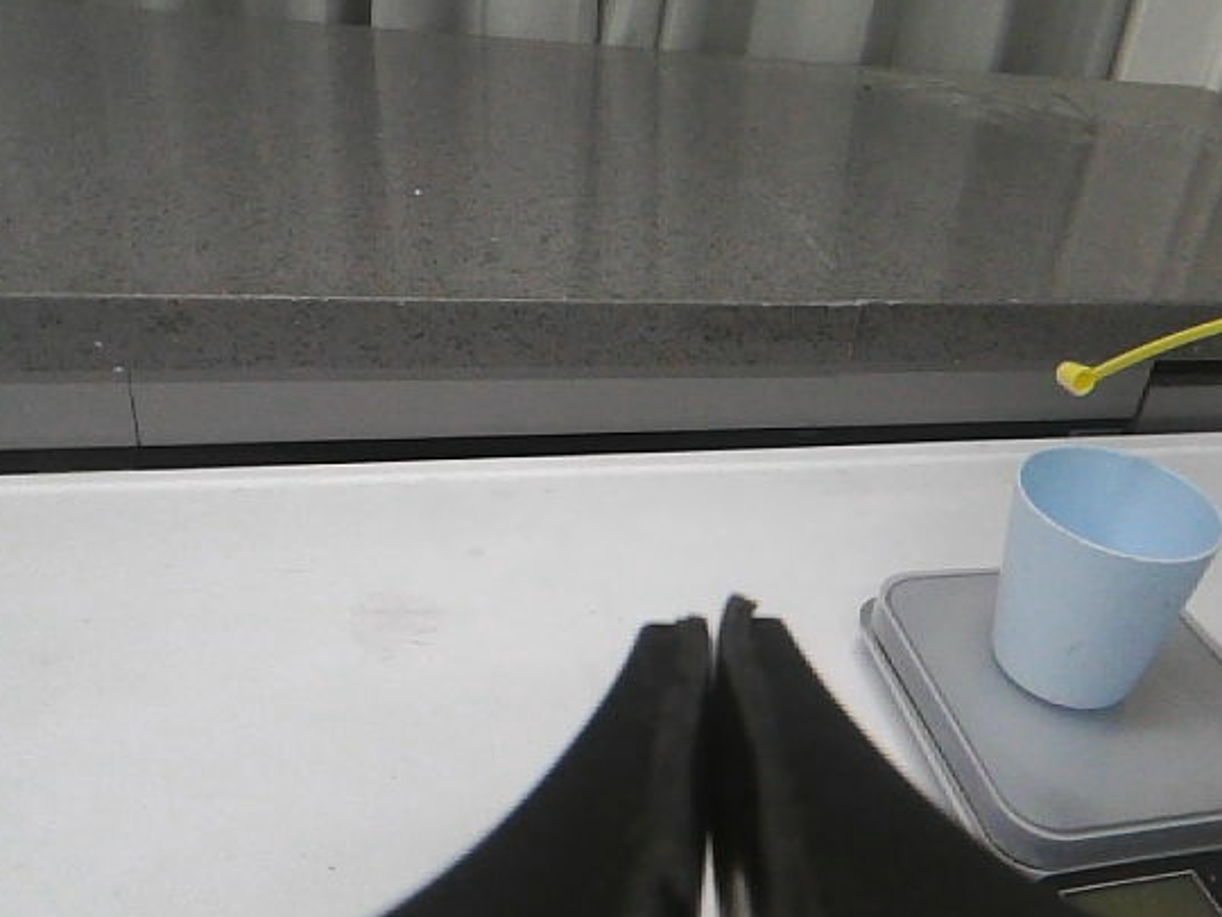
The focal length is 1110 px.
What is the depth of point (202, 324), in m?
0.529
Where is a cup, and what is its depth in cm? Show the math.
Position in the image: (1094, 612)
Opposite edges: (1075, 708), (1131, 456)
Span in pixels = √((1131 - 1075)² + (708 - 456)²) = 258 px
True span ≈ 10.2 cm
Depth = focal length × true span / span in pixels = 1110 × 10.2 / 258 = 43.9 cm
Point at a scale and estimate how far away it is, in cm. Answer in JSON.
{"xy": [1168, 809], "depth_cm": 40.1}
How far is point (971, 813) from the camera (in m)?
0.410
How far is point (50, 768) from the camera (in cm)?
40.1
